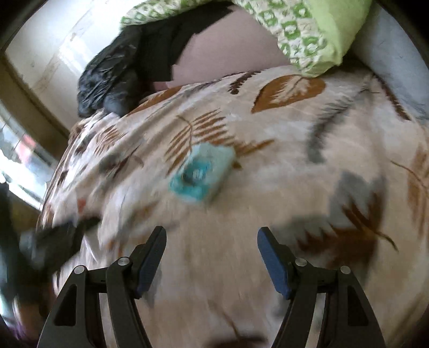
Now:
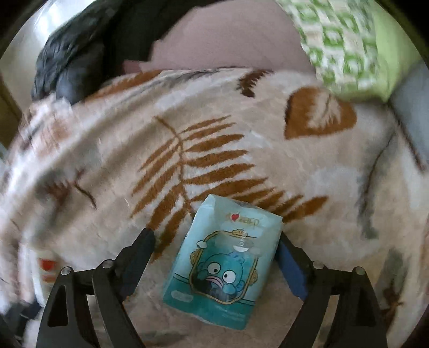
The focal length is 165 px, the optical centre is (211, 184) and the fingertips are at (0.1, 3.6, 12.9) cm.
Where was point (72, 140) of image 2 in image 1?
[126, 136]
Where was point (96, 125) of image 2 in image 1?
[142, 125]
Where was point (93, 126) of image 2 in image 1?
[140, 126]
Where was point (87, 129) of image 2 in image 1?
[136, 128]
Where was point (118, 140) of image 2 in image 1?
[156, 131]
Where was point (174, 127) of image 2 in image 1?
[188, 119]
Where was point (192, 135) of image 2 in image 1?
[197, 122]
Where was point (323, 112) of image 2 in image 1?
[289, 91]
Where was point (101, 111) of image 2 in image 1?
[144, 118]
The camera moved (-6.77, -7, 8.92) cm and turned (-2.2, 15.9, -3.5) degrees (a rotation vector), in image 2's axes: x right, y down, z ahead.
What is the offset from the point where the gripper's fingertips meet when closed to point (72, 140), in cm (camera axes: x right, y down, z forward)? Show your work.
In image 1: (126, 136)
Lens distortion: large, but it mostly cancels out here
With the camera's turn undone = (126, 136) rotated by (2.2, -15.9, 3.5) degrees = (59, 110)
Shift in y = 110 − 140 = -30 px
Pixels from centre = 110 − 184 = -74 px
Depth = (focal length × move down − pixels from centre × move ahead) ÷ shift = (165 × (-7) − (-74) × 8.92) ÷ (-30) = (-1155 − (-660.08)) ÷ (-30) = -494.92 ÷ (-30) = 16.5 cm
Right of the camera ≈ -19.6 cm
Down from the camera ≈ -6.2 cm
Offset = (right, down, depth) − fingertips = (-19.6, -6.2, 16.5) − (0.1, 3.6, 12.9) = (-19.7, -9.8, 3.6) cm
Is that point where the fingertips would close? no
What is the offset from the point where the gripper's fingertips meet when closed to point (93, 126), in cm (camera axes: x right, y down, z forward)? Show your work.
In image 1: (140, 126)
Lens distortion: large, but it mostly cancels out here
With the camera's turn undone = (140, 126) rotated by (2.2, -15.9, 3.5) degrees = (80, 101)
Shift in y = 101 − 126 = -25 px
Pixels from centre = 101 − 184 = -83 px
Depth = (focal length × move down − pixels from centre × move ahead) ÷ shift = (165 × (-7) − (-83) × 8.92) ÷ (-25) = (-1155 − (-740.36)) ÷ (-25) = -414.64 ÷ (-25) = 16.6 cm
Right of the camera ≈ -15.5 cm
Down from the camera ≈ -7.7 cm
Offset = (right, down, depth) − fingertips = (-15.5, -7.7, 16.6) − (0.1, 3.6, 12.9) = (-15.6, -11.3, 3.7) cm
Is that point where the fingertips would close? no
